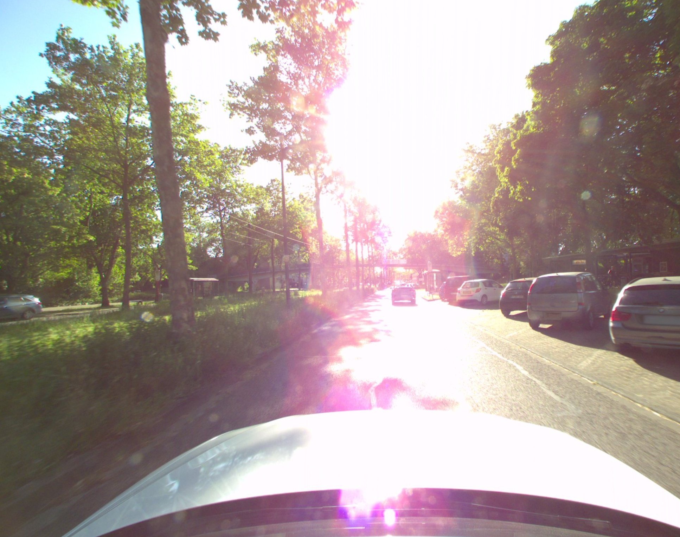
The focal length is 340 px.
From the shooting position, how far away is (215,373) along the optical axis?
530 centimetres

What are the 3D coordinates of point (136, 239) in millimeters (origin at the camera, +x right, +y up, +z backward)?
(-20519, 2882, -38374)

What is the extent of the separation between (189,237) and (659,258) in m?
47.6

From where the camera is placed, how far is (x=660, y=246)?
24.6m

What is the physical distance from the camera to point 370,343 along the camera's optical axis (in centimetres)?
870

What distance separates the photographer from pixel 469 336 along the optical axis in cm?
908

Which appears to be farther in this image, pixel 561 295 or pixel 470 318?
pixel 470 318

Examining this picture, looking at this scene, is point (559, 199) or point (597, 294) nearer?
point (597, 294)

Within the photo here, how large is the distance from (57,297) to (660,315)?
151ft

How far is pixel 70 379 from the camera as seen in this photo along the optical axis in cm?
428

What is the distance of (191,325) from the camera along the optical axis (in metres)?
6.18

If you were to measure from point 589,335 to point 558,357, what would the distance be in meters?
2.64

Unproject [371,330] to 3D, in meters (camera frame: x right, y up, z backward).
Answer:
(1.07, -1.99, -10.90)

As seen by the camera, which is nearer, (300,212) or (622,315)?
(622,315)

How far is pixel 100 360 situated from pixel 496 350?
23.1 ft

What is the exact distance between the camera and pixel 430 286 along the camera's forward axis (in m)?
37.6

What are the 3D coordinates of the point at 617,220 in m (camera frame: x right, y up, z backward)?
(19.02, 3.26, -21.19)

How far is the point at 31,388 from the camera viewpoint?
3757mm

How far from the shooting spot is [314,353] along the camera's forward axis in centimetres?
763

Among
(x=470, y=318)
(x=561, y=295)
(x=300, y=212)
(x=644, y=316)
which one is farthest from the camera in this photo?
(x=300, y=212)

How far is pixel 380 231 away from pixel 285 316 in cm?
4651

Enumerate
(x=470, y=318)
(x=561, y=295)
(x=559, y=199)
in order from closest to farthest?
(x=561, y=295)
(x=470, y=318)
(x=559, y=199)

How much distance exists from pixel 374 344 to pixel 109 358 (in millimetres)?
5248
